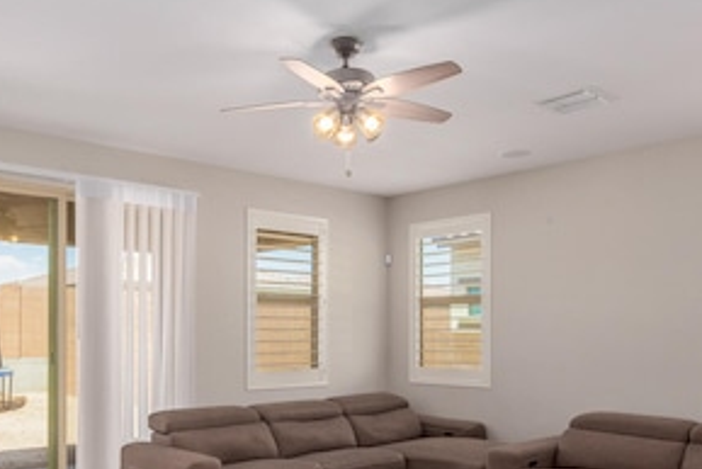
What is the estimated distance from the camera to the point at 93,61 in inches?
145

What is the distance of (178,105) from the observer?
4.38m

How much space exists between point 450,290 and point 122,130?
3297mm

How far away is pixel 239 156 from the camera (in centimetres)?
560

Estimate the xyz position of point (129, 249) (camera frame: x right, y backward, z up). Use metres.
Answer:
(-1.66, -5.24, -0.13)

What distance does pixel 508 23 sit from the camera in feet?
10.9

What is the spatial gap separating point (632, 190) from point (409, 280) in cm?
225

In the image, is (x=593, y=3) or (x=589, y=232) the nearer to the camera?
(x=593, y=3)

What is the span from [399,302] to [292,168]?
1.87 m

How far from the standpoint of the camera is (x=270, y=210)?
6.23 m

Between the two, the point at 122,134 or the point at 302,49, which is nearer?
the point at 302,49

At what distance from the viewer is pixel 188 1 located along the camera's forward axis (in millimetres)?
3053

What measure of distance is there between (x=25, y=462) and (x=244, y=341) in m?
1.94

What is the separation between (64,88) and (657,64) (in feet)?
10.4

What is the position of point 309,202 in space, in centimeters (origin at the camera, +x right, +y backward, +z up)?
(-39, -655, 26)

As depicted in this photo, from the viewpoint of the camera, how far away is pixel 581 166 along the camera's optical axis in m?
5.84

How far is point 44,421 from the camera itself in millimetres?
4908

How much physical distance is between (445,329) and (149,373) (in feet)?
9.20

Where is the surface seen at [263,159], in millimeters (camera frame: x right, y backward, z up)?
(-701, -5679, 566)

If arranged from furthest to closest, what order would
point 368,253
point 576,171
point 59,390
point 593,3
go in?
point 368,253 > point 576,171 > point 59,390 > point 593,3

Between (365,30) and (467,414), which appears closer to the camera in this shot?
(365,30)

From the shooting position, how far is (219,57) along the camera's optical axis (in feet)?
11.9

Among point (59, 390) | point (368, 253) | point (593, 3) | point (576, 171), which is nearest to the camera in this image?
point (593, 3)
